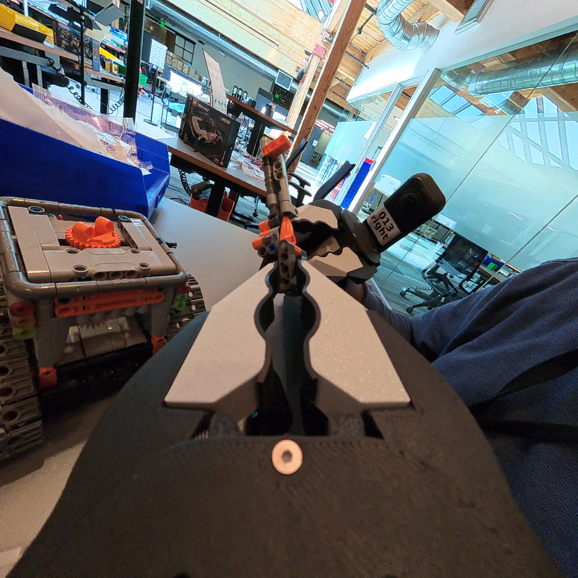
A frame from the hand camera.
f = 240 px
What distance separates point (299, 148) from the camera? 2.82 meters.
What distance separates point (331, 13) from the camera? 4.06 meters.
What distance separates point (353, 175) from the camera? 4.59 meters.
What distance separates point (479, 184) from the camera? 2.82 meters.
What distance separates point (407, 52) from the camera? 3.81 meters.
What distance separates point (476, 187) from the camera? 2.84 meters.
